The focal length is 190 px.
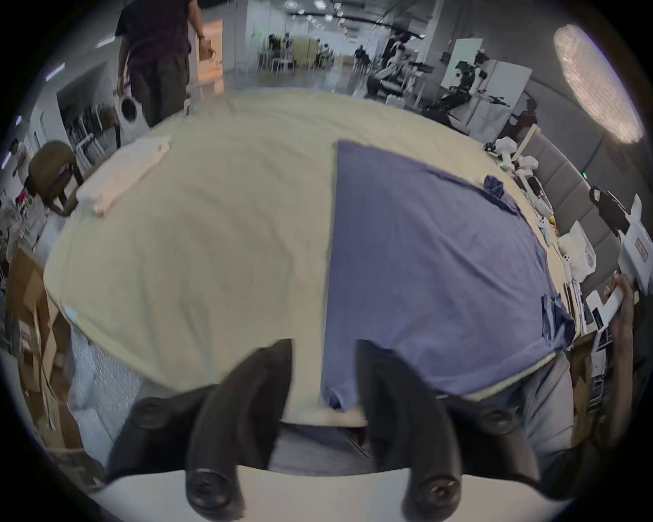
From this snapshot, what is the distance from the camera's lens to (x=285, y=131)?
38.6 cm

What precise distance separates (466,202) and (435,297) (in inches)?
11.44

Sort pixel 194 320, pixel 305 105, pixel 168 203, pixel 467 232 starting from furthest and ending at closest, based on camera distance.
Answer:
pixel 305 105, pixel 467 232, pixel 168 203, pixel 194 320

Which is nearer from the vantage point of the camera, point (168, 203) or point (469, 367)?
point (469, 367)

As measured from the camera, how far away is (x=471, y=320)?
0.213 meters

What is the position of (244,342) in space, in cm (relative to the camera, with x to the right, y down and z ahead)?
(-8.2, 8.0, 16.9)

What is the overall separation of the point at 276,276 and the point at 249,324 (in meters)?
0.060

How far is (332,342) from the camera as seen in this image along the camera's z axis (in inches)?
7.22

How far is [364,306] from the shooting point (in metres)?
0.207

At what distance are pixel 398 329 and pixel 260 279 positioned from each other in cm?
16.3

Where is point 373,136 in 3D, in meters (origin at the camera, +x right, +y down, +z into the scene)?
(0.123, -0.336, 0.436)

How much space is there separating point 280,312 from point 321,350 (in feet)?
0.186

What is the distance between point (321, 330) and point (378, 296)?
0.076 m

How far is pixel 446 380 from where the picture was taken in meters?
0.172

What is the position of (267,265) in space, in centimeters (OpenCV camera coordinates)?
(-6.8, 0.5, 21.3)

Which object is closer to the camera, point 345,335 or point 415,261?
point 345,335

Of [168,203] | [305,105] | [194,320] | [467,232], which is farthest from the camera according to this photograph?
[305,105]

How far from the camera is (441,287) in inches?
9.13

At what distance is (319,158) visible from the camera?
1.100 ft

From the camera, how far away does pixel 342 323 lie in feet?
0.638

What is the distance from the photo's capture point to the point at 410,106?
2516 millimetres

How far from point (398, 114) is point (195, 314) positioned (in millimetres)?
947

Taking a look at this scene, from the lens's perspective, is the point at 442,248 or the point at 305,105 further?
the point at 305,105
